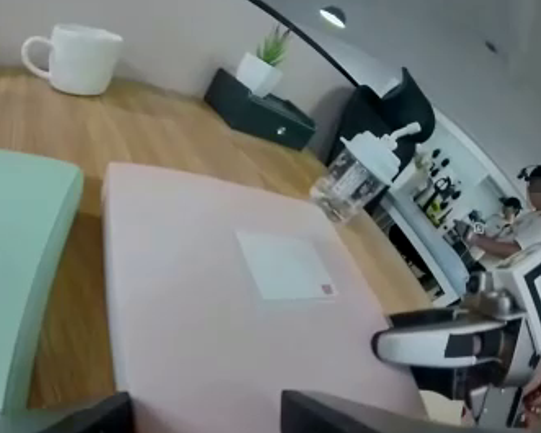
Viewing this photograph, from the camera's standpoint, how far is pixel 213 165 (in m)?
0.331

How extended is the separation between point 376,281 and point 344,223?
0.395 feet

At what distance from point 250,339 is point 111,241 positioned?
0.083m

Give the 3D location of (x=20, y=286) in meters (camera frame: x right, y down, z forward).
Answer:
(-0.097, 0.023, 0.062)

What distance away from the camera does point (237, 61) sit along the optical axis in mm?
537

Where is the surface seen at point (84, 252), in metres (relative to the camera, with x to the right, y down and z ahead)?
(-0.122, 0.019, 0.132)

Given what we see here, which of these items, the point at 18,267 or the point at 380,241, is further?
the point at 380,241

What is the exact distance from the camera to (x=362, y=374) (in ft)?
0.433

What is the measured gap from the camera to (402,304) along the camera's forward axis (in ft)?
1.356

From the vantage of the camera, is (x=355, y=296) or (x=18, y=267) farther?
(x=355, y=296)

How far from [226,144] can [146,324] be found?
0.369m

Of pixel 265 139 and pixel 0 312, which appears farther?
pixel 265 139

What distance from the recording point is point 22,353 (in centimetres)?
5.1

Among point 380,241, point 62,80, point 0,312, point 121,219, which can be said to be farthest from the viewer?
point 380,241

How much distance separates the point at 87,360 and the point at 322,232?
0.191 meters

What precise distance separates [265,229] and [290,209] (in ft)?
0.153

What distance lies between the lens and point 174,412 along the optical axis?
0.232 ft

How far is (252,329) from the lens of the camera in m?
0.112

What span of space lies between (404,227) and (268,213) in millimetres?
1238

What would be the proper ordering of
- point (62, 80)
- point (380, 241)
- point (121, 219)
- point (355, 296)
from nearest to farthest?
1. point (121, 219)
2. point (355, 296)
3. point (62, 80)
4. point (380, 241)

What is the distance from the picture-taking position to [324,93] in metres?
0.761

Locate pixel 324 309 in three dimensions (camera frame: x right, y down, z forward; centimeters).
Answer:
(3.5, 5.6, 14.7)

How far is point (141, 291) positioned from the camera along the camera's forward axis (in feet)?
0.309
